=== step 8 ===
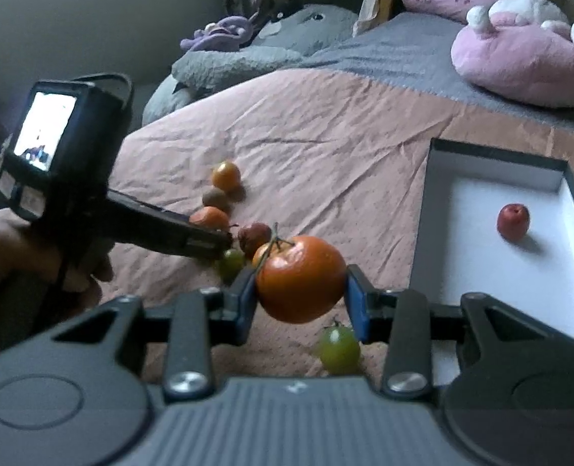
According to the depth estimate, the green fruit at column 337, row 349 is 25 cm from the camera.
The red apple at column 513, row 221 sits 31 cm from the camera.
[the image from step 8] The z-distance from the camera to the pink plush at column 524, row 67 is 49 cm.
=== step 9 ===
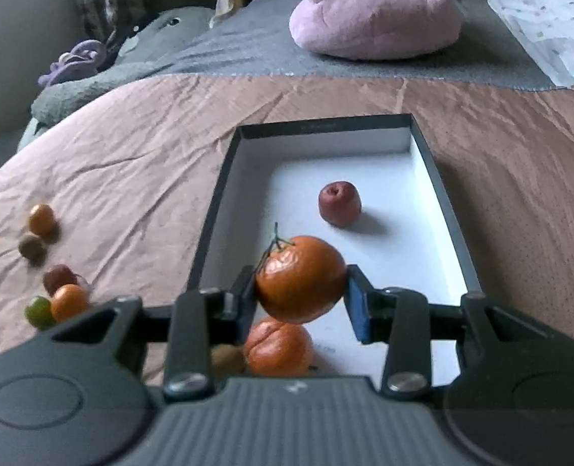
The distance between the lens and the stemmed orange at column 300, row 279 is 12 cm.
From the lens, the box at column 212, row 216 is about 28 cm away.
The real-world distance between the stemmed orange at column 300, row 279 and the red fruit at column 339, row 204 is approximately 18 cm.
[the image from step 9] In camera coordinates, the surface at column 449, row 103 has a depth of 42 cm.
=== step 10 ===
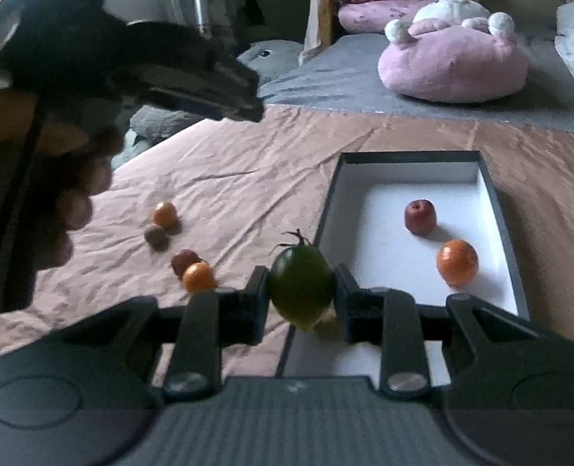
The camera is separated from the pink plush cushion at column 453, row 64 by 56 cm.
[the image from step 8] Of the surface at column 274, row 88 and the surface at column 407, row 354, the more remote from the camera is the surface at column 274, row 88.
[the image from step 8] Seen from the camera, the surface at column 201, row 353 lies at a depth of 7 cm.
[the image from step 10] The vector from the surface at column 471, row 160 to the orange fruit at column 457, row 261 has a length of 18 cm.
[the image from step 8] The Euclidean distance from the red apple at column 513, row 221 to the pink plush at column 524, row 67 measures 37 cm.
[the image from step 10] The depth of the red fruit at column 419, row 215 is 36 cm.
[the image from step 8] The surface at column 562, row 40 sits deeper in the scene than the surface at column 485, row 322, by 41 cm.
